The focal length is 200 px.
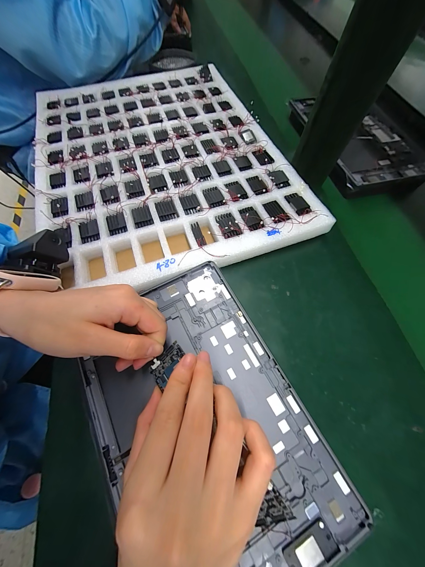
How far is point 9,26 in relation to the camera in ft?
1.147

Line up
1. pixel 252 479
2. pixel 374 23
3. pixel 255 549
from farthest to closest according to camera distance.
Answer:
pixel 374 23 > pixel 255 549 > pixel 252 479

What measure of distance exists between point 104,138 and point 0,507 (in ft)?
1.873

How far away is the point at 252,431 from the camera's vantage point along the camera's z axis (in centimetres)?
12.3

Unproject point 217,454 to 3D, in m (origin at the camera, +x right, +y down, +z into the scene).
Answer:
(0.003, 0.089, 0.104)

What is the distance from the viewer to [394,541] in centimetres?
16.4

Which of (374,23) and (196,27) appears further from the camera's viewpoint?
(196,27)

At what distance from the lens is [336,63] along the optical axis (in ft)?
0.692

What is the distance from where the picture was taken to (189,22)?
559mm

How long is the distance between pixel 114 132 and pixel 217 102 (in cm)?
21.3

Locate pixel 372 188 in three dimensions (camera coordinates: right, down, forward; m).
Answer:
(0.259, -0.153, 0.324)

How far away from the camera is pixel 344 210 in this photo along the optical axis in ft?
1.110

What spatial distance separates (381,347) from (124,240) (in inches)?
12.96

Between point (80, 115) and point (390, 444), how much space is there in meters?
0.650

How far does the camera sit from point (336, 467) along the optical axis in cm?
16.5

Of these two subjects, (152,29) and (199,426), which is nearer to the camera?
(199,426)

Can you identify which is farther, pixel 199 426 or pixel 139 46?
pixel 139 46

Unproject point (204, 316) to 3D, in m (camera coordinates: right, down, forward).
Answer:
(-0.009, 0.036, 0.214)

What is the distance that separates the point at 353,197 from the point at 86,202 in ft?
1.385

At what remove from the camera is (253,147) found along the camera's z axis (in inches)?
13.14

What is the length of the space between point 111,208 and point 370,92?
0.330 metres

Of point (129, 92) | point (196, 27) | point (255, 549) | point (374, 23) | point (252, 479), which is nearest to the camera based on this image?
point (252, 479)

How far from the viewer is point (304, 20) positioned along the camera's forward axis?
2.170ft
